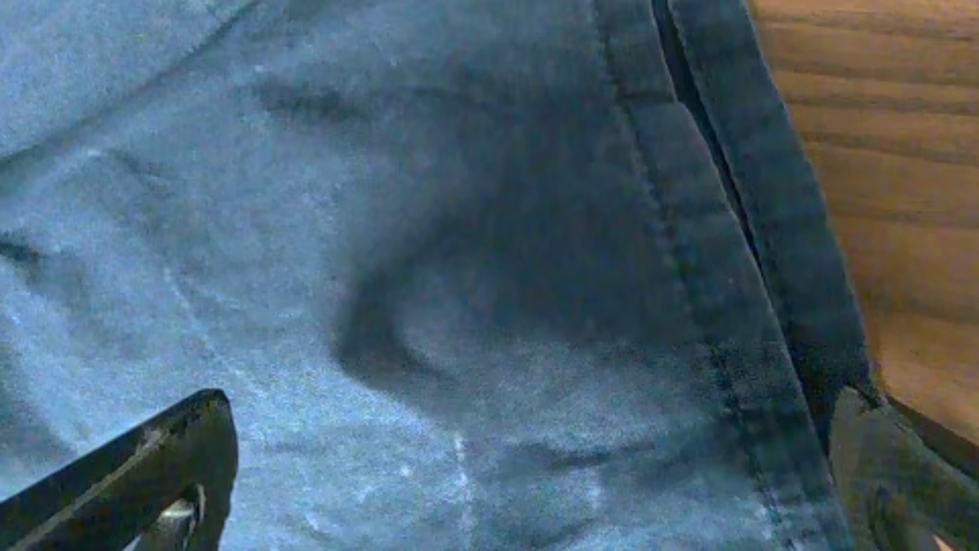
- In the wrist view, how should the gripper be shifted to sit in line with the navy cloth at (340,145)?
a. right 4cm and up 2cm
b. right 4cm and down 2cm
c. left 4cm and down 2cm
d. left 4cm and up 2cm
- d.
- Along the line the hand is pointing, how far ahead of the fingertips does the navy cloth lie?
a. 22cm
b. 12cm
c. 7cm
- c.
